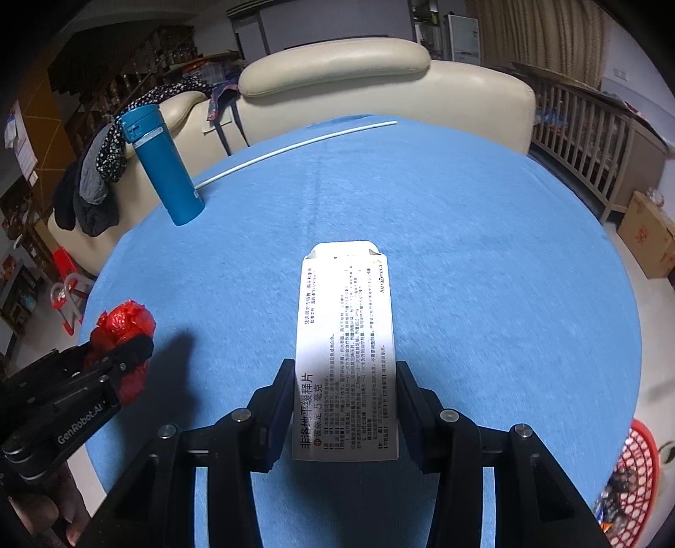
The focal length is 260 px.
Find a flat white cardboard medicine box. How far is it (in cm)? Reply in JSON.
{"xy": [346, 329], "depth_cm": 11.9}
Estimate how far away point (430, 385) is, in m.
0.165
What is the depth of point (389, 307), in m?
0.122
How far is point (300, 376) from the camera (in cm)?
11.1
